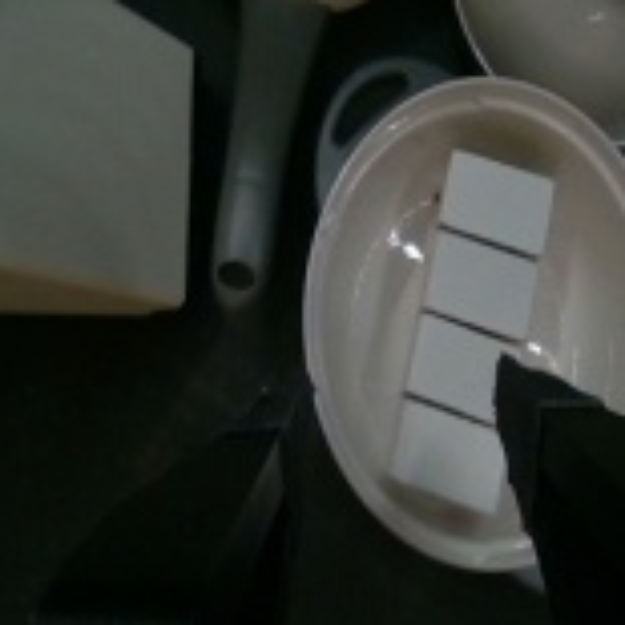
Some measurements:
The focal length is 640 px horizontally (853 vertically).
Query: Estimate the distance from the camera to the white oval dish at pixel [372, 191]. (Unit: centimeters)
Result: 22.2 cm or so.
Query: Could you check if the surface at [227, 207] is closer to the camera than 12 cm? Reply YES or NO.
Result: NO.
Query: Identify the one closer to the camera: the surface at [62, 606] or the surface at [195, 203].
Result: The surface at [62, 606] is closer.
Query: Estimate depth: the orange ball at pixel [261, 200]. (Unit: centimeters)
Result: I can't spot any orange ball.
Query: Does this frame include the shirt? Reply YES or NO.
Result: NO.
